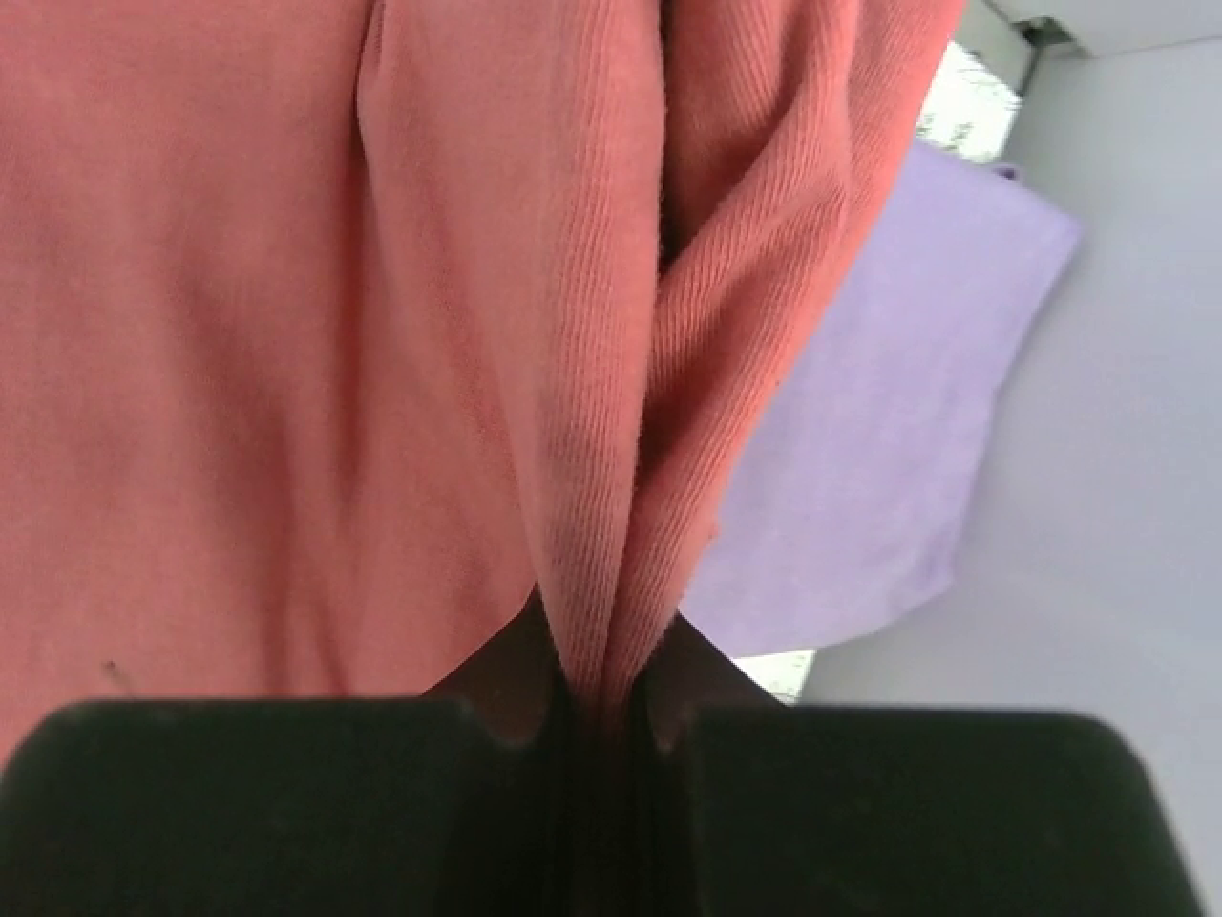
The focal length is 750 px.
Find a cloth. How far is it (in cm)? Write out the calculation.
Pixel: (850, 488)
Edges: (795, 648), (983, 168)
Size in the image = √((983 - 795)² + (648 - 168)²) = 516 px
Physical size ≈ 21.2 cm
Distance = focal length · physical size / size in the image = 750 · 21.2 / 516 = 30.8 cm
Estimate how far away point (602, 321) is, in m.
0.085
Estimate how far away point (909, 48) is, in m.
0.100
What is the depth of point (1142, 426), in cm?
31.1
